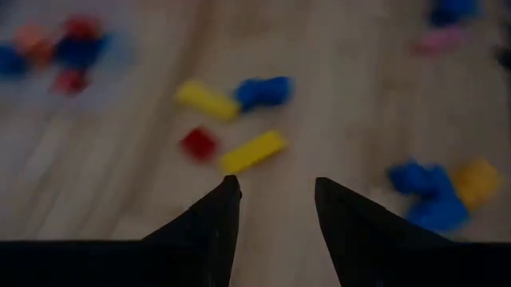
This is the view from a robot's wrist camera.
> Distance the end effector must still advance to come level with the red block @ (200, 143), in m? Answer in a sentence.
Looking down the gripper's axis, the fingertips are behind the red block @ (200, 143) by 0.174 metres.
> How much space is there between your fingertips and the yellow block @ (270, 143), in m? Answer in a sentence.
The separation between the fingertips and the yellow block @ (270, 143) measures 0.194 metres.
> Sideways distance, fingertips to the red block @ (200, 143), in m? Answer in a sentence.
I need to move sideways to line up with the red block @ (200, 143), and the move is 0.074 metres to the left.
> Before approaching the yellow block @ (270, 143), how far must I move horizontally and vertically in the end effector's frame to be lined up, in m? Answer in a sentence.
Aligning the claw with the yellow block @ (270, 143) in the tool frame takes 0.004 metres to the right and 0.045 metres down.
